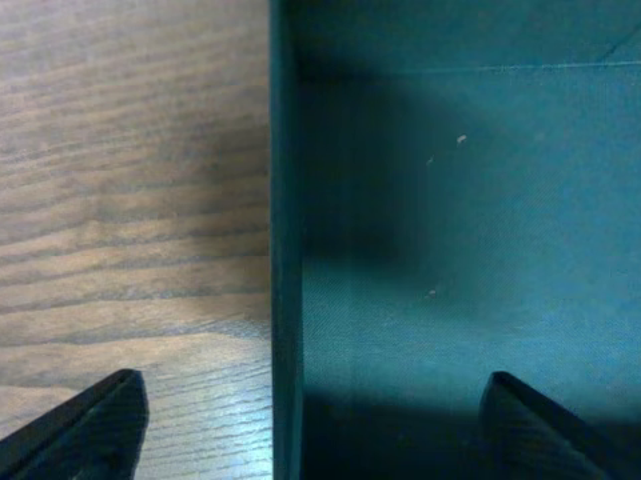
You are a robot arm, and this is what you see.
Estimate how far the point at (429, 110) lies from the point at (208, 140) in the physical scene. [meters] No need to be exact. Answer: 0.09 meters
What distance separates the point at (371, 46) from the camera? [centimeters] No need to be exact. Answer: 15 centimeters
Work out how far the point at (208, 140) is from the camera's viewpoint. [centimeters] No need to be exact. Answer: 18 centimeters
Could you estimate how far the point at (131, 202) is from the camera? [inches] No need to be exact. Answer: 7 inches
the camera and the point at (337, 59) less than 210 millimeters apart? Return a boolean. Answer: true
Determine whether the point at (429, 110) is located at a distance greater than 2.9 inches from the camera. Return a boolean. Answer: true
